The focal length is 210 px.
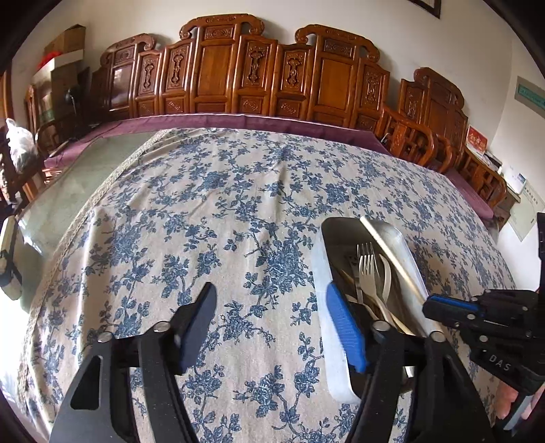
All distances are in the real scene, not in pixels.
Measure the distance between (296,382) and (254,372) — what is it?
42 millimetres

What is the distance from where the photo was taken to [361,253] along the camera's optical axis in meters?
0.237

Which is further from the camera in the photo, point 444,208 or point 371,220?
point 444,208

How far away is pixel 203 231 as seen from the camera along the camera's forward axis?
0.285 meters

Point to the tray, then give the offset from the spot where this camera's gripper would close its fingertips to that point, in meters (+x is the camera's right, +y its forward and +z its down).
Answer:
(324, 258), offset (0.054, 0.082, -0.007)

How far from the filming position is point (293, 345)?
0.193 m

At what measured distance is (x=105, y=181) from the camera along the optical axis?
13.64 inches

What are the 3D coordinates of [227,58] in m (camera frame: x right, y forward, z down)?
(-0.262, 0.893, -1.014)

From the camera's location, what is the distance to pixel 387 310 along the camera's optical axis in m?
0.192

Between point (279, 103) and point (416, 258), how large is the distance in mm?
1115

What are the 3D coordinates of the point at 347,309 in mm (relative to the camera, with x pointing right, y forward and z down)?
(35, 89, 36)

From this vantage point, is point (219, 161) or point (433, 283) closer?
point (433, 283)

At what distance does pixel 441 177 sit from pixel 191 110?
1.359 m

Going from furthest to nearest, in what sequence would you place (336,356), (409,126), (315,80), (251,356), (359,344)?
(315,80)
(409,126)
(251,356)
(336,356)
(359,344)

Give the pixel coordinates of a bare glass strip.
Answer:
[85, 177]

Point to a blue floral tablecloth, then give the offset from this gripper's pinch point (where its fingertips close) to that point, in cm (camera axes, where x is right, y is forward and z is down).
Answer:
(221, 204), offset (-8.0, 19.7, -7.9)

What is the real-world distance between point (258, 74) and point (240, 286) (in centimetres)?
120.7

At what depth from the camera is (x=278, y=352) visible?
7.31 inches

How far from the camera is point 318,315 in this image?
0.715 ft

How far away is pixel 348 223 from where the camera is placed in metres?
0.257
